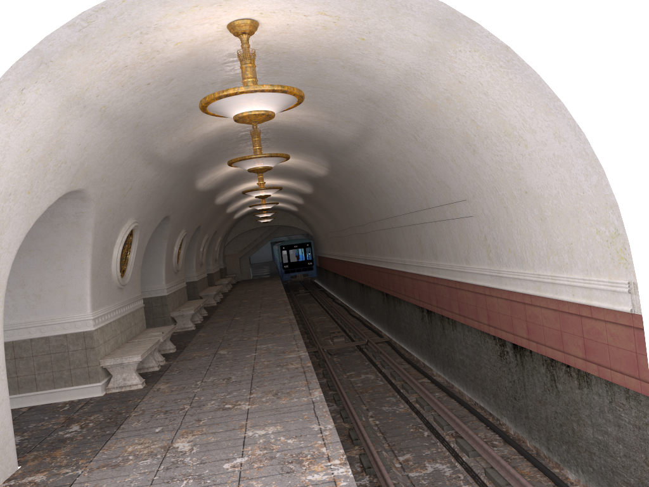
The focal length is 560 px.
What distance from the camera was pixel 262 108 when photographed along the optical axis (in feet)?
17.0

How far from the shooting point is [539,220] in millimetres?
5833

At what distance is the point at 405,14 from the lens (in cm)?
477

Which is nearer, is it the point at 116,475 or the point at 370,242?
the point at 116,475

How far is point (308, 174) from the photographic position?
15542mm

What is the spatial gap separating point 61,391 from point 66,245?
215 cm

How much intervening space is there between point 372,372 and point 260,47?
26.8 ft

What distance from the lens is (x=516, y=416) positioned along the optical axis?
7.51 metres

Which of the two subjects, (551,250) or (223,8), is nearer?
(223,8)

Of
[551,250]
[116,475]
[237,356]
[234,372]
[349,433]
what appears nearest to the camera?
[116,475]

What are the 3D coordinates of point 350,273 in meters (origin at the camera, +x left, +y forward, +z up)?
(-0.98, 20.84, -1.12)

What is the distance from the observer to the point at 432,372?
36.8 ft

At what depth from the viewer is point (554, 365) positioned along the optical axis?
6.28 metres

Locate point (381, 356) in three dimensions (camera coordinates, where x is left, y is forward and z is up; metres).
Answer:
(-1.31, 12.82, -2.57)

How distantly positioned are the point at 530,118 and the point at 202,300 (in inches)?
526

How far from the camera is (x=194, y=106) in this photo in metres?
7.61

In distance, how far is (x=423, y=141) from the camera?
7541mm

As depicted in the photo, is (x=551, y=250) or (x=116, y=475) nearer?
(x=116, y=475)

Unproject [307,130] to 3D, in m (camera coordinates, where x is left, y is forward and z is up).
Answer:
(0.30, 10.20, 2.04)

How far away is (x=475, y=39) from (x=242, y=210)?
23483mm

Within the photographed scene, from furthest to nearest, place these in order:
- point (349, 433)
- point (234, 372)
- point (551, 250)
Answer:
point (234, 372) → point (349, 433) → point (551, 250)

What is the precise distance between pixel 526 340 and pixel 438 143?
8.69 feet

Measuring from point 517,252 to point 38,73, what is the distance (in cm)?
519
